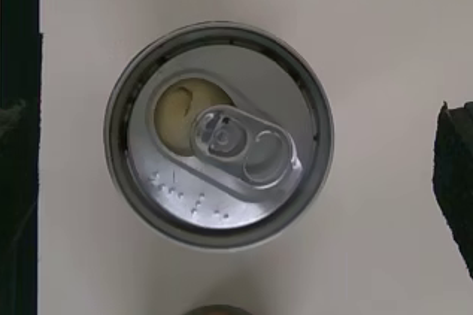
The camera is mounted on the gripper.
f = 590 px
Q: Any idea how wide the can seen at column 218, row 121 is? Answer in centimeters.
A: approximately 5.5 centimetres
Q: The can seen at column 218, row 121 from the black strip seen at column 15, row 285, distance? Answer in centimeters.
A: approximately 19.6 centimetres
Q: Find the distance between the black strip seen at column 15, row 285 and the camera. Answer in centimeters.
A: approximately 27.7 centimetres
